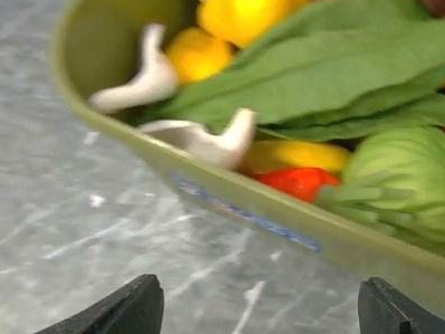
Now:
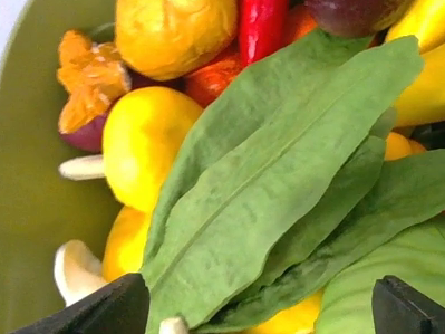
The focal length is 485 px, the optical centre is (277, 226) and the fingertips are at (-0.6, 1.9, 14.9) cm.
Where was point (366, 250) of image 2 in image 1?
[408, 125]
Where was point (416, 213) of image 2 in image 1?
[439, 120]
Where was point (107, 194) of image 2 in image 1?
[188, 7]
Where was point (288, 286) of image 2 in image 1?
[341, 129]
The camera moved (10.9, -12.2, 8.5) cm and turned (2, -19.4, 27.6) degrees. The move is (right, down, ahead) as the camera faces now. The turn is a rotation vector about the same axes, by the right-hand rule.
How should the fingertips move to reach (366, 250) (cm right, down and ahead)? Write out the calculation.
Match in image 1: (408, 125)
Lens distortion: small
Without the rotation = (408, 125) rotated by (-2, 19.4, -27.6) degrees = (529, 31)
Disparity in y = 31 - 250 = -219 px
Pixels from centre = 31 - 226 = -195 px
Depth = (focal length × move down - pixels from centre × move ahead) / disparity = (485 × (-12.2) - (-195) × 8.5) / (-219) = (-5917 - (-1657.5)) / (-219) = -4259.5 / (-219) = 19.4 cm
Right of the camera = (x - centre x) × depth / focal length = (366 - 277) × 19.4 / 485 = 3.6 cm
Down from the camera = (y - centre y) × depth / focal length = (250 - 226) × 19.4 / 485 = 1.0 cm
From the fingertips = (right, down, depth) - fingertips = (3.6, 1.0, 19.4) - (-0.6, 1.9, 14.9) = (4.2, -0.9, 4.5) cm
Between the fingers? no
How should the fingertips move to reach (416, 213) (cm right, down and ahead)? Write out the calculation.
Match in image 1: (439, 120)
Lens distortion: small
Without the rotation = (439, 120) rotated by (-2, 19.4, -27.6) degrees = (562, 5)
Disparity in y = 5 - 213 = -208 px
Pixels from centre = 5 - 226 = -221 px
Depth = (focal length × move down - pixels from centre × move ahead) / disparity = (485 × (-12.2) - (-221) × 8.5) / (-208) = (-5917 - (-1878.5)) / (-208) = -4038.5 / (-208) = 19.4 cm
Right of the camera = (x - centre x) × depth / focal length = (416 - 277) × 19.4 / 485 = 5.6 cm
Down from the camera = (y - centre y) × depth / focal length = (213 - 226) × 19.4 / 485 = -0.5 cm
From the fingertips = (right, down, depth) - fingertips = (5.6, -0.5, 19.4) - (-0.6, 1.9, 14.9) = (6.2, -2.4, 4.5) cm
Between the fingers? no
